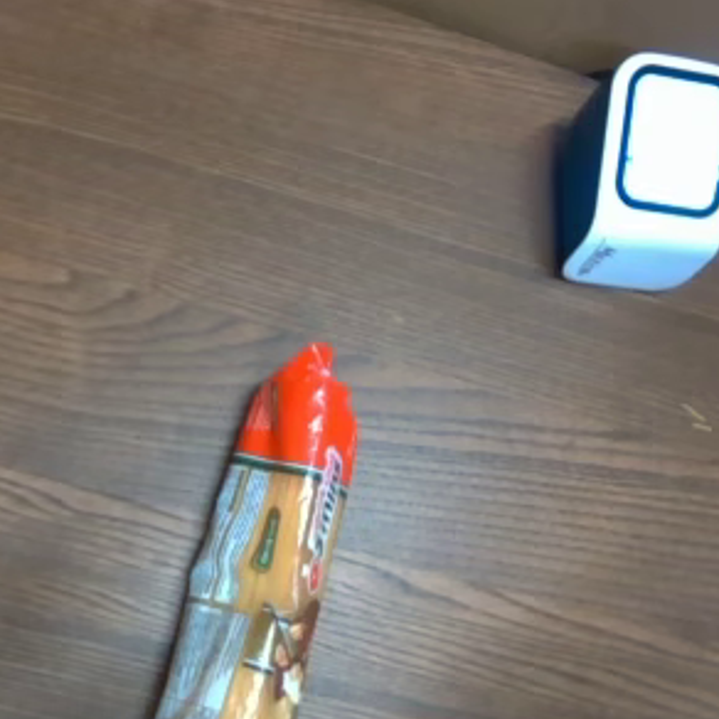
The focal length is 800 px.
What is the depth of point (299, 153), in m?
0.514
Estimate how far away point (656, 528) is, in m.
0.504
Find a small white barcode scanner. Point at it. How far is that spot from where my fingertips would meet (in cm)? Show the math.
Where the fingertips would meet: pixel (294, 716), depth ≈ 9.5 cm
Small white barcode scanner: pixel (646, 171), depth ≈ 47.7 cm
Ahead = object depth - fingertip depth = 47.7 - 9.5 = 38.2 cm
Right of the fingertips ≈ 20.7 cm
Down from the fingertips ≈ -19.1 cm
Total distance = sqrt(ahead^2 + right^2 + down^2) = sqrt(38.2^2 + 20.7^2 + (-19.1)^2) = 47.5 cm
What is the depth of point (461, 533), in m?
0.478
